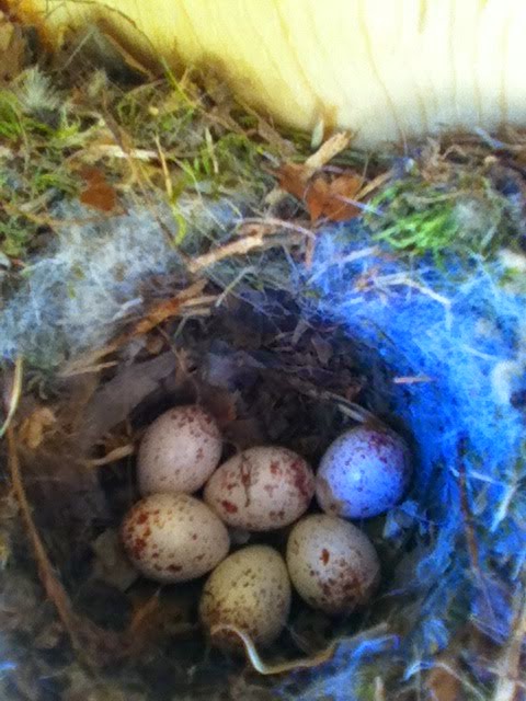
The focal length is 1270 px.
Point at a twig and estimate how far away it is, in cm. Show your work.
Location: (39, 549)
Endpoints: (7, 431), (77, 650)
Apparent size = sqrt((77 - 7)^2 + (650 - 431)^2) = 230 px
Actual size ≈ 3.6 cm
Depth = focal length * actual size / apparent size = 1270 * 3.6 / 230 = 19.9 cm
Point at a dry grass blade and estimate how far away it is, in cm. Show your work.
Location: (281, 665)
Endpoints: (210, 634), (328, 661)
Apparent size = sqrt((328 - 210)^2 + (661 - 634)^2) = 121 px
Actual size ≈ 1.8 cm
Depth = focal length * actual size / apparent size = 1270 * 1.8 / 121 = 18.9 cm
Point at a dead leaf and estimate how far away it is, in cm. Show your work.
Location: (322, 192)
Endpoints: (277, 174), (359, 209)
Apparent size = sqrt((359 - 277)^2 + (209 - 174)^2) = 89 px
Actual size ≈ 1.4 cm
Depth = focal length * actual size / apparent size = 1270 * 1.4 / 89 = 20.0 cm
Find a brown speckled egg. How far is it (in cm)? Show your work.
Location: (261, 489)
Endpoints: (205, 498), (313, 479)
Apparent size = sqrt((313 - 205)^2 + (498 - 479)^2) = 110 px
Actual size ≈ 1.9 cm
Depth = focal length * actual size / apparent size = 1270 * 1.9 / 110 = 21.9 cm
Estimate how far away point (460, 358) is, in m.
0.203
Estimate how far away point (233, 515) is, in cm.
21.7
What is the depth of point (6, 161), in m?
0.205
